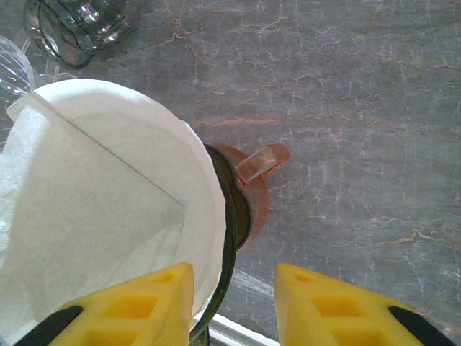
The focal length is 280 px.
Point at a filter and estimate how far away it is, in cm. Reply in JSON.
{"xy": [108, 194], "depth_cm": 13.5}
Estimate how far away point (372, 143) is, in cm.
24.5
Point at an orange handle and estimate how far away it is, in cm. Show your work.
Location: (261, 164)
Endpoints: (256, 151), (268, 174)
Size in pixels = sqrt((268 - 256)^2 + (174 - 151)^2) = 26 px
True size: about 1.8 cm
Depth = focal length * true size / size in pixels = 280 * 1.8 / 26 = 19.4 cm
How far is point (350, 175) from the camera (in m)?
0.25
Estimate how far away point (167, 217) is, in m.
0.16
